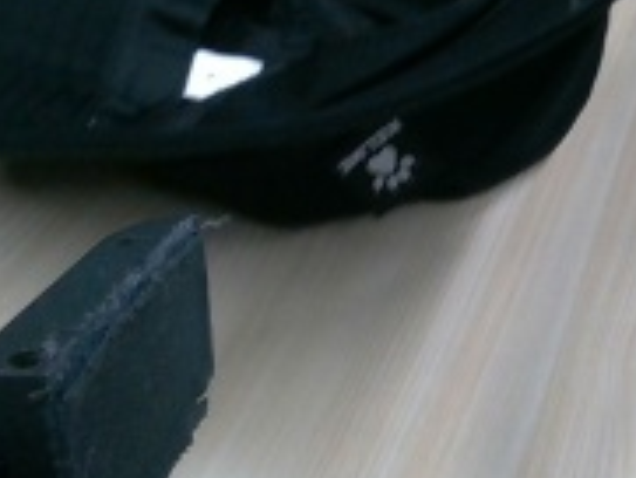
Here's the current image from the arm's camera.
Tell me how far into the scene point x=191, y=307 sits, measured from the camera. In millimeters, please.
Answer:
Approximately 96 mm.
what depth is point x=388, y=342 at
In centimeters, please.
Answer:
Approximately 24.5 cm.
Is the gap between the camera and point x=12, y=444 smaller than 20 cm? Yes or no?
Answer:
Yes.
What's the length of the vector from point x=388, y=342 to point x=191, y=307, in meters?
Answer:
Approximately 0.156 m.
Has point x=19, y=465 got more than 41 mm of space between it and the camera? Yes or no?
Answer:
Yes.
